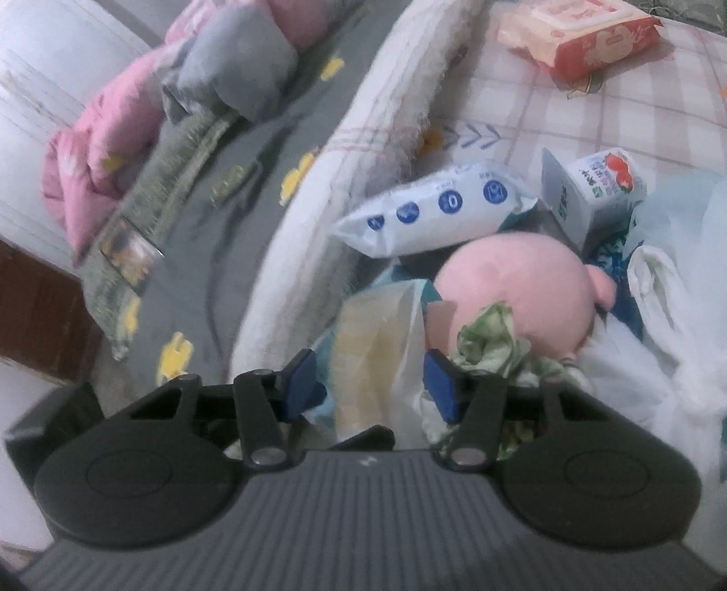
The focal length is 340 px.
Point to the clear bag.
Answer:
[377, 346]

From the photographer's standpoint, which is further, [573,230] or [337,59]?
[337,59]

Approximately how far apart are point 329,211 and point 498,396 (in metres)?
0.22

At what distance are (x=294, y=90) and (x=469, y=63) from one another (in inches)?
10.80

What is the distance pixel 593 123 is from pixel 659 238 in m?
0.17

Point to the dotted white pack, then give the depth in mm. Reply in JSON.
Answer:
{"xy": [436, 207], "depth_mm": 192}

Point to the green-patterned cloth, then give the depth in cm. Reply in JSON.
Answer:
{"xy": [491, 337], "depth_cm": 12.7}

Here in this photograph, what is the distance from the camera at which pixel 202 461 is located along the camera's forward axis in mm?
52

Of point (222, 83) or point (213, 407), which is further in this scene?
point (222, 83)

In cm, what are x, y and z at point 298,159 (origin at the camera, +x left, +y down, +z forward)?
(7.7, -12.7, 33.9)

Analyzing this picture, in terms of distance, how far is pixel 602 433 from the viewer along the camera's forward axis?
0.06 m

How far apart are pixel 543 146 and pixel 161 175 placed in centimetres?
54.9

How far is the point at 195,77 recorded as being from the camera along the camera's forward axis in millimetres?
394

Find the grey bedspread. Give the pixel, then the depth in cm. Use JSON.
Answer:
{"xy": [218, 191], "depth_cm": 42.7}

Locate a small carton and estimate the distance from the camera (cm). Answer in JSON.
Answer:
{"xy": [595, 191], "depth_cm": 17.4}

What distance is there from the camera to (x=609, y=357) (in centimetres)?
13.0

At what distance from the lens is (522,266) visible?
0.16m

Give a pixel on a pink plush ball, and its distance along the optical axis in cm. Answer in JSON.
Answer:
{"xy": [518, 282], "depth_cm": 16.1}

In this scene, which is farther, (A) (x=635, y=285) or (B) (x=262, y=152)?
(B) (x=262, y=152)

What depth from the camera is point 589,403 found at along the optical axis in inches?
2.72

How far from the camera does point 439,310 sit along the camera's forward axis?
0.546ft

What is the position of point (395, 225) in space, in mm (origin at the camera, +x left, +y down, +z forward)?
(-15, -33, 205)

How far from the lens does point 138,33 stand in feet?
5.56
